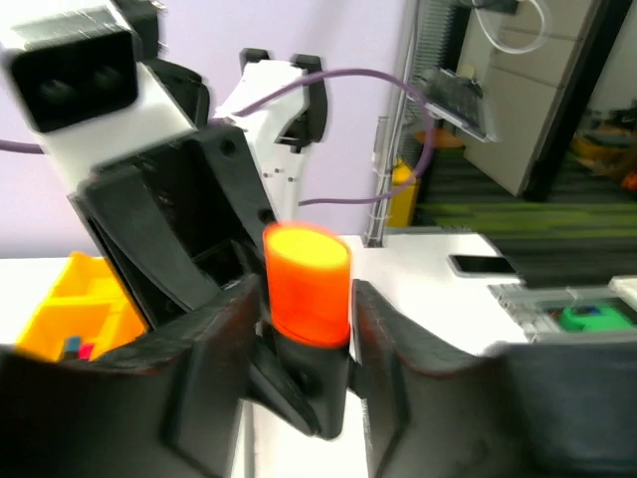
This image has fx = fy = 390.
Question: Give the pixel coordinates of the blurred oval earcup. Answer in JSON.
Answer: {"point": null}

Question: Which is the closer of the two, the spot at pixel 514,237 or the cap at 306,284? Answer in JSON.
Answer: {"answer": "cap at 306,284"}

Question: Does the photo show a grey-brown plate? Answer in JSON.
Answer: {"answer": false}

